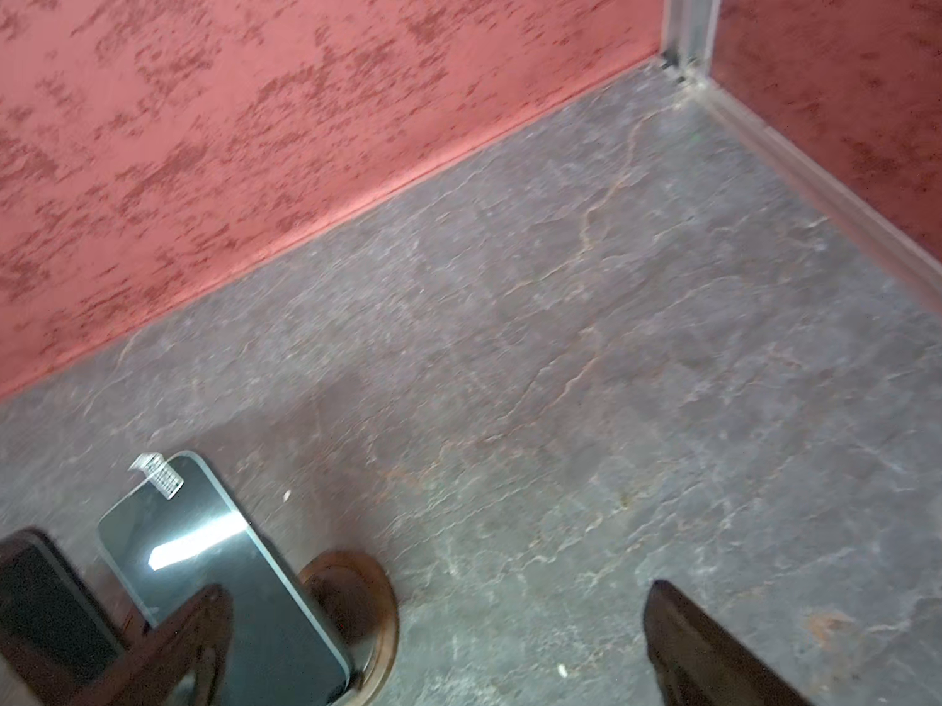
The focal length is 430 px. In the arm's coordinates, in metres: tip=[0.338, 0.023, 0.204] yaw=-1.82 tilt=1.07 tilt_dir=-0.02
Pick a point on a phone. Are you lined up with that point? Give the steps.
Phone: at (178, 543)
Spot straight below the gripper: (551, 632)
Error right in the picture ≈ -0.169 m
Error up in the picture ≈ 0.037 m
Picture right, in the arm's axes = (cos(yaw), sin(yaw)) = (cos(-1.82), sin(-1.82)) = (-0.247, -0.969)
Picture up, in the arm's axes = (-sin(yaw), cos(yaw)) = (0.969, -0.247)
Move = error right × picture right + error up × picture up = -0.169 × (-0.247, -0.969) + 0.037 × (0.969, -0.247) = (0.078, 0.155) m
New position = tip + move = (0.338, 0.023) + (0.078, 0.155) = (0.416, 0.178) m
Length of the move = √(0.078² + 0.155²) = 0.174 m
Lined up (within 0.02 m)? 0.174 ≥ 0.02, so no
